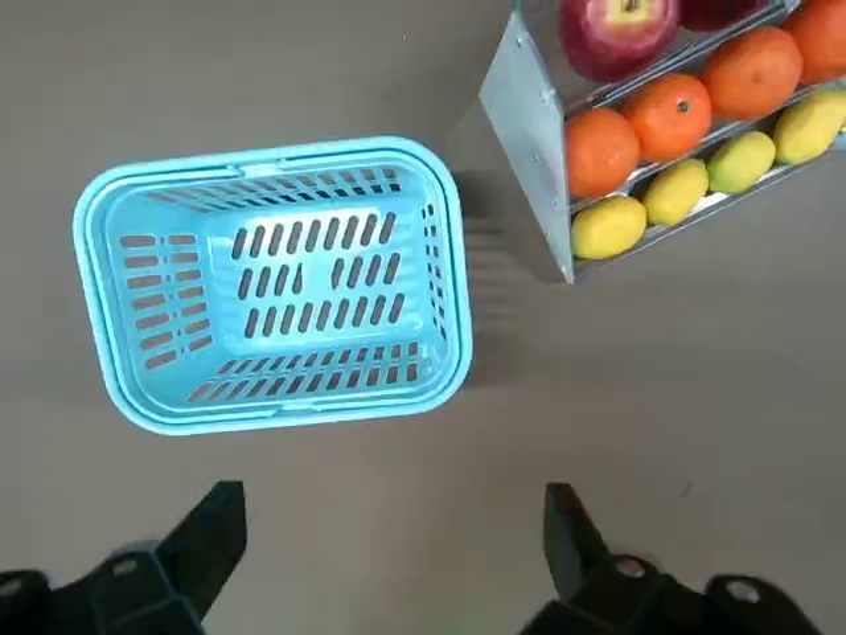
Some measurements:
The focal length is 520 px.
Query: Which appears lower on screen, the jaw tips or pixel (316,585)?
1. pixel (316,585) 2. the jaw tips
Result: 1
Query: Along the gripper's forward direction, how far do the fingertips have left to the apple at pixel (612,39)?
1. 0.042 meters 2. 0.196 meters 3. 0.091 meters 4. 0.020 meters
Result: 2
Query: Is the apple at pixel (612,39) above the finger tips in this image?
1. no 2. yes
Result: 2
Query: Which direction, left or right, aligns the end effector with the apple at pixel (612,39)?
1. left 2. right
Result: 2
